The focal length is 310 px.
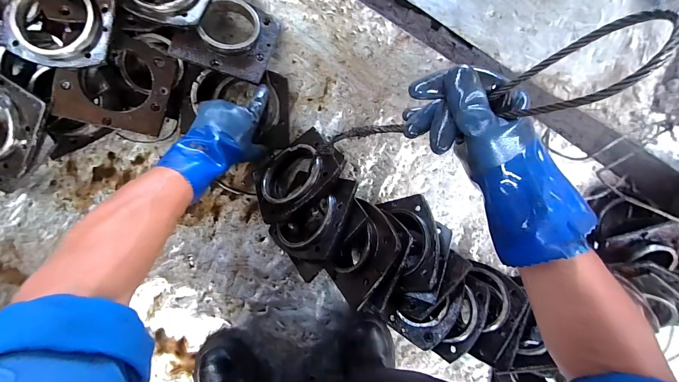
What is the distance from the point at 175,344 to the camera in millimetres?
553

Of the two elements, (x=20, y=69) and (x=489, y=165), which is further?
(x=20, y=69)

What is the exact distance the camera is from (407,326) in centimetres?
56.7

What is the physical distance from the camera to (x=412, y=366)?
2.025 ft

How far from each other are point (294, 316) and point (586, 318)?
17.73 inches

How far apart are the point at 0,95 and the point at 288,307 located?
55.5 centimetres

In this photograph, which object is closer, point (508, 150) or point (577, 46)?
point (577, 46)

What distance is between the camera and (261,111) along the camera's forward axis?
1.661ft

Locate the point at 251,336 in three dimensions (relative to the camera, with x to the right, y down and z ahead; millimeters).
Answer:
(-163, 269, 567)

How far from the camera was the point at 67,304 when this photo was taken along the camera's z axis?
227mm

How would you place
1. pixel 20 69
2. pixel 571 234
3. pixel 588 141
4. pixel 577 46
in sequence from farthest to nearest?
pixel 588 141, pixel 20 69, pixel 571 234, pixel 577 46

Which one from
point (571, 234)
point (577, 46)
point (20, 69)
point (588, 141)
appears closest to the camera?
point (577, 46)

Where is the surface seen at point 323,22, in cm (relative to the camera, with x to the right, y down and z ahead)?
(-2.9, -31.0, 56.1)

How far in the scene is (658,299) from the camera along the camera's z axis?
0.564m

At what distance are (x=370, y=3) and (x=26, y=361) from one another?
67.6 cm

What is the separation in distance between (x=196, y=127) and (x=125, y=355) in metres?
0.328

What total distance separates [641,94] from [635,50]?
102mm

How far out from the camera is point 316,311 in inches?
23.41

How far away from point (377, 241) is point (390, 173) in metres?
0.176

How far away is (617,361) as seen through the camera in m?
0.283

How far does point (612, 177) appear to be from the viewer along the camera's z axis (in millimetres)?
644

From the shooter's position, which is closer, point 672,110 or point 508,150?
point 508,150

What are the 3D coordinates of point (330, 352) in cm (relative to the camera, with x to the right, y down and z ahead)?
(-1.8, 31.5, 59.7)
